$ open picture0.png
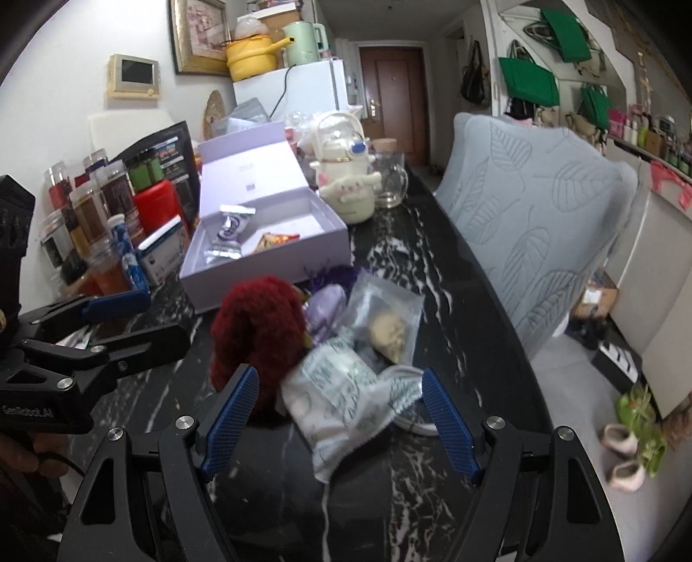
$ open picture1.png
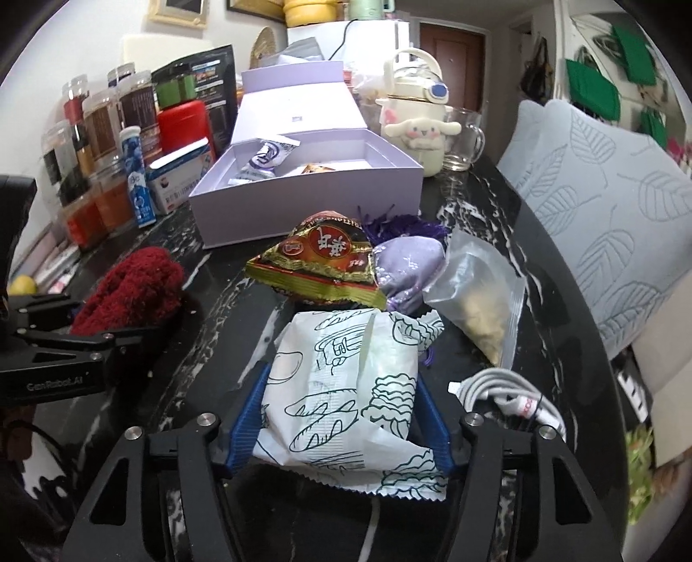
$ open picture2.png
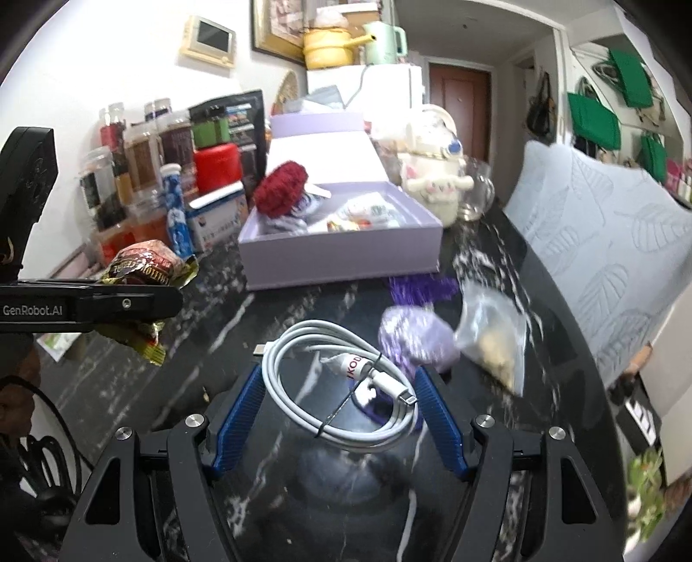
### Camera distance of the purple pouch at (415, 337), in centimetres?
17.0 centimeters

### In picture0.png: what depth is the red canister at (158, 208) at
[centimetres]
41.4 centimeters

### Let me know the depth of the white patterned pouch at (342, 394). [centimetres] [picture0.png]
15.6 centimeters

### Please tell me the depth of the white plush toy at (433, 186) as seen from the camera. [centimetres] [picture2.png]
33.6 centimeters

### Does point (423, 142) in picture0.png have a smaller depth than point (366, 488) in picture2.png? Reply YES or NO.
NO

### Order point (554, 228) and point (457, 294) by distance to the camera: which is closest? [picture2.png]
point (457, 294)

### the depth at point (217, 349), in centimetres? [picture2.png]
21.4 centimeters

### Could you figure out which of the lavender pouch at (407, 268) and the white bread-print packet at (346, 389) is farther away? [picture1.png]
the lavender pouch

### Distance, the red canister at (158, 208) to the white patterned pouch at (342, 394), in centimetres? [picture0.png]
49.9 centimeters

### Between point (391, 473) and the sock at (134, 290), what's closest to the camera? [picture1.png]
point (391, 473)

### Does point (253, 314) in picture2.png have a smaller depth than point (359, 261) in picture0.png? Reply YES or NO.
YES

